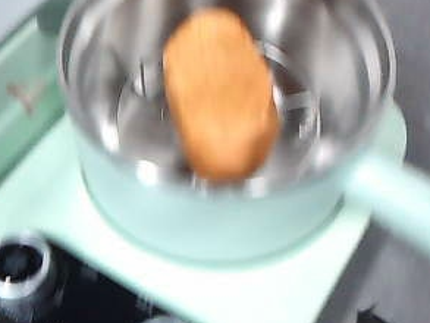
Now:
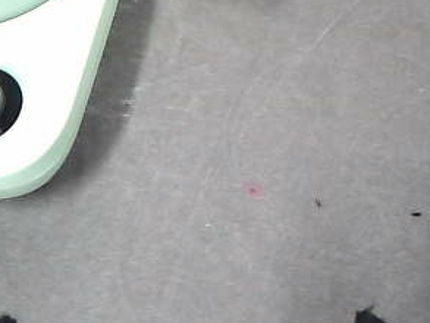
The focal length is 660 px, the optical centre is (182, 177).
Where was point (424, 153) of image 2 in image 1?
out of view
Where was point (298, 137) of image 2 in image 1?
out of view
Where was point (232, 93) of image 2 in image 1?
out of view
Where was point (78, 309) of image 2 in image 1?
out of view
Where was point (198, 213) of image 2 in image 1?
out of view
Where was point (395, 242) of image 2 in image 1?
out of view
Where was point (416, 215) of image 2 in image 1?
out of view
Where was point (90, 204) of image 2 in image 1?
out of view
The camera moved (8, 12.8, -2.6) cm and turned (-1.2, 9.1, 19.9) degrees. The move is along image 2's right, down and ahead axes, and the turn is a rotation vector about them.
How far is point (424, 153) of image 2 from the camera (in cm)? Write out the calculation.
Match in image 1: out of view, so can't triangulate
Estimated depth ≈ 38.0 cm
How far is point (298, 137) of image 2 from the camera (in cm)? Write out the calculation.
Match in image 1: out of view, so can't triangulate
Estimated depth ≈ 39.0 cm
